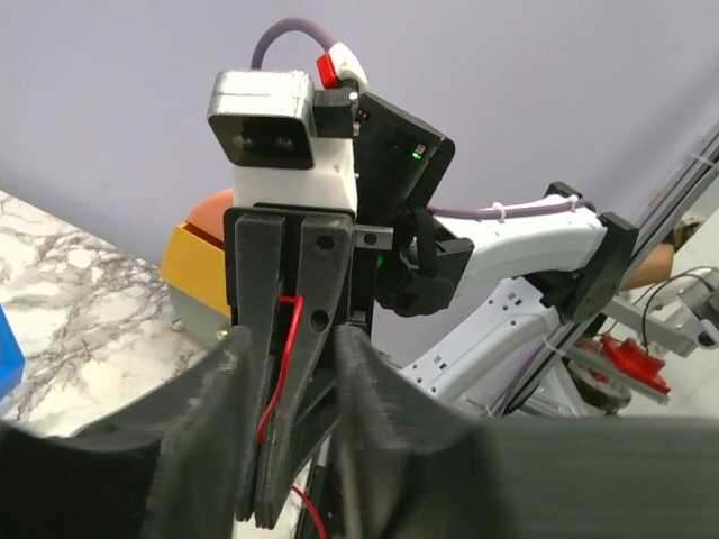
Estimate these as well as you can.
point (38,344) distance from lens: 0.55 metres
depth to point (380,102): 0.27 metres
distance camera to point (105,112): 0.74 metres
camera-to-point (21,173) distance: 0.80 metres
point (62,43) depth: 0.71 metres
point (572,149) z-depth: 0.72 metres
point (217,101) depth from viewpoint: 0.19 metres
